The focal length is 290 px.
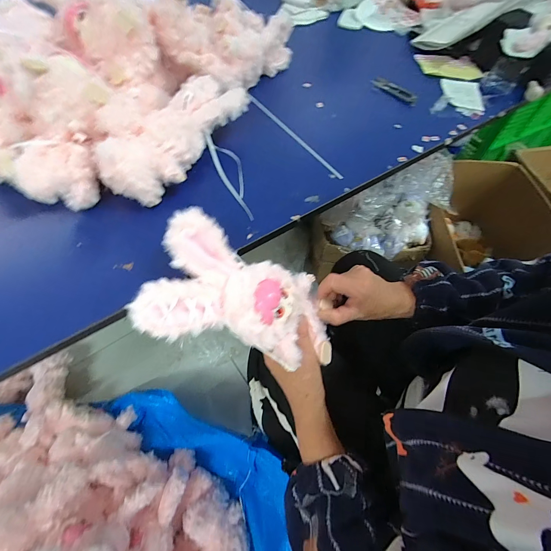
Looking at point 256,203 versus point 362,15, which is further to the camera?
point 362,15

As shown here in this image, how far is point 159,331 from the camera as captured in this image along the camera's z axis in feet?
0.912

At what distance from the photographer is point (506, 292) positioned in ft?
1.108

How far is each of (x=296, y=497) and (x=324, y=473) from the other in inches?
1.51

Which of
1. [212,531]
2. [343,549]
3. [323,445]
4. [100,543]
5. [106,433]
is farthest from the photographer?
[106,433]

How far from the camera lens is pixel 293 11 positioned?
70.1cm

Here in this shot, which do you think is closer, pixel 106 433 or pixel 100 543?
pixel 100 543

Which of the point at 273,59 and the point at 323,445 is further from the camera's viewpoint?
the point at 273,59

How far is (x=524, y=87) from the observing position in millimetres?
533

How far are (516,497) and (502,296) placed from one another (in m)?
0.238

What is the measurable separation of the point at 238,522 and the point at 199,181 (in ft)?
2.129

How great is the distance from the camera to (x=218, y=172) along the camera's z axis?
1.384ft

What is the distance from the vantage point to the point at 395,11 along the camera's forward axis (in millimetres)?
697

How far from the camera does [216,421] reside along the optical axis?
0.747 meters

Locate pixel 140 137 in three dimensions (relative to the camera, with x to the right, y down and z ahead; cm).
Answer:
(-17.4, -17.8, 37.0)

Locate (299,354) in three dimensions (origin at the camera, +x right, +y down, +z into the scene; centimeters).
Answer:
(2.7, 8.9, 32.3)

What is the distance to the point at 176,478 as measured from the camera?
1.839 feet

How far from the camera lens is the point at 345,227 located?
712 mm

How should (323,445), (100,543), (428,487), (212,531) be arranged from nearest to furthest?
(428,487), (323,445), (100,543), (212,531)

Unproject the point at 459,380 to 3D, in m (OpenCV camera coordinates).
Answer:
(0.176, 0.100, 0.274)

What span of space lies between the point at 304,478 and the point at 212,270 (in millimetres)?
237

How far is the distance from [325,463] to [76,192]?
1.411ft
